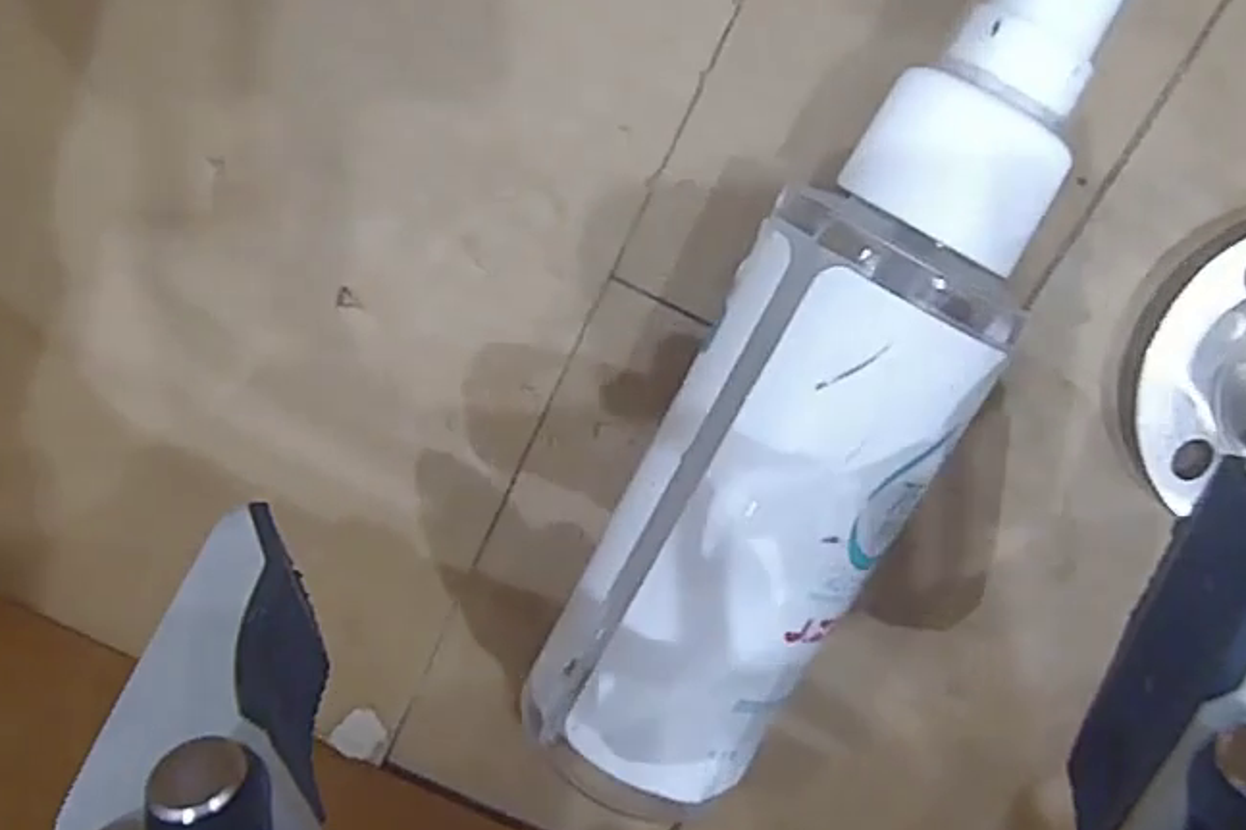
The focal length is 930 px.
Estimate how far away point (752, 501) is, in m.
0.126
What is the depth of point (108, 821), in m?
0.084
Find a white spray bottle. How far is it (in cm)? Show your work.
Position in the image: (867, 328)
Opposite edges: (736, 275), (976, 409)
Size in pixels = √((976 - 736)² + (409 - 275)²) = 275 px
Actual size ≈ 3.7 cm
Distance = focal length · actual size / size in pixels = 930 · 3.7 / 275 = 12.5 cm
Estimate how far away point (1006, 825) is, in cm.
18.2
